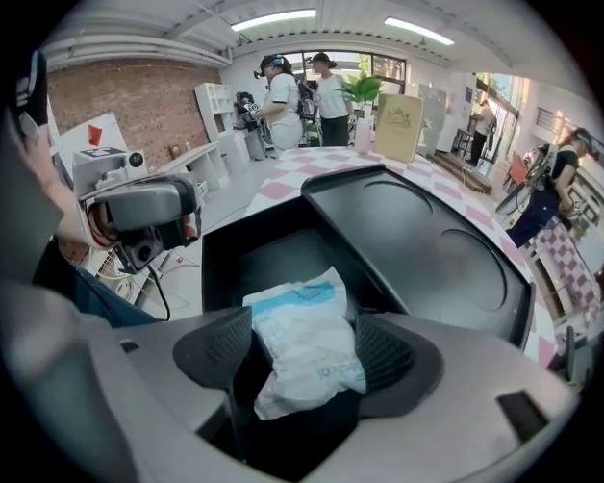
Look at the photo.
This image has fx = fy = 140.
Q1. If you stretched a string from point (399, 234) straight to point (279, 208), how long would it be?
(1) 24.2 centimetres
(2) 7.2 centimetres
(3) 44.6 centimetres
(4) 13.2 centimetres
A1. (4)

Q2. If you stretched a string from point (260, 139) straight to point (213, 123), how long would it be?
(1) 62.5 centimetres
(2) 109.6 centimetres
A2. (2)

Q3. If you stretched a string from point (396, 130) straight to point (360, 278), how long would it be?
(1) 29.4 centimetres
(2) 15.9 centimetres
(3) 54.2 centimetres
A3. (3)

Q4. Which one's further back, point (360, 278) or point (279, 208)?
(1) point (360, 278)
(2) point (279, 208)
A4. (2)

